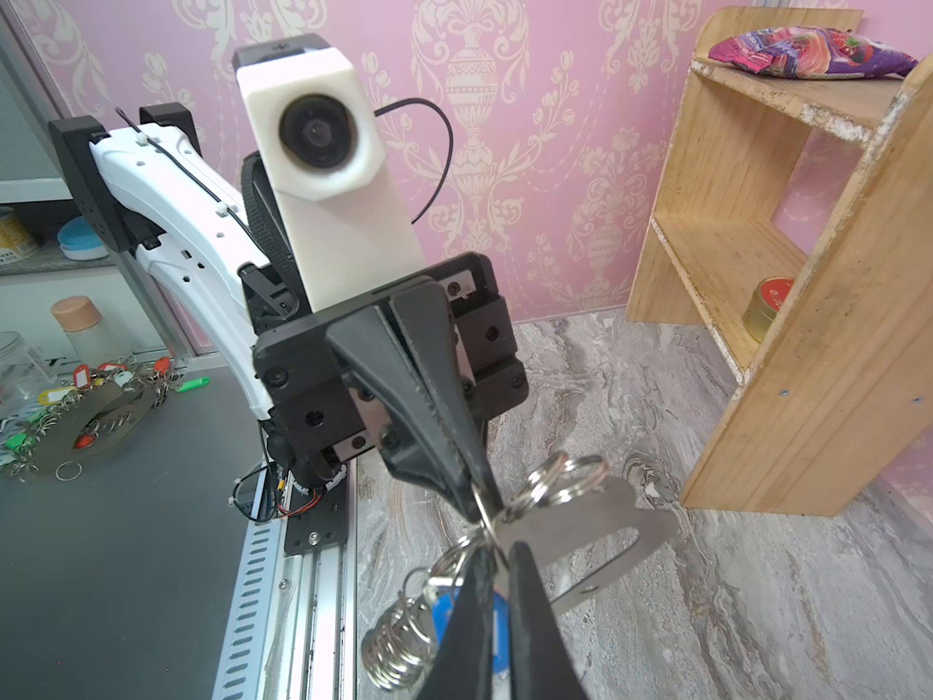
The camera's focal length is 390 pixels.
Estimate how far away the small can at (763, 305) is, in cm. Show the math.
Actual span ~ 7.3 cm
Opposite edges: (748, 333), (780, 277)
Span in the image = sqrt((780 - 748)**2 + (333 - 277)**2) = 64 px
Distance = focal length * actual span / span in the image = 390 * 7.3 / 64 = 44.5 cm
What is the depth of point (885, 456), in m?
0.436
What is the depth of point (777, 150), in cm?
61.6
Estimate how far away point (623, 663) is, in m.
0.397
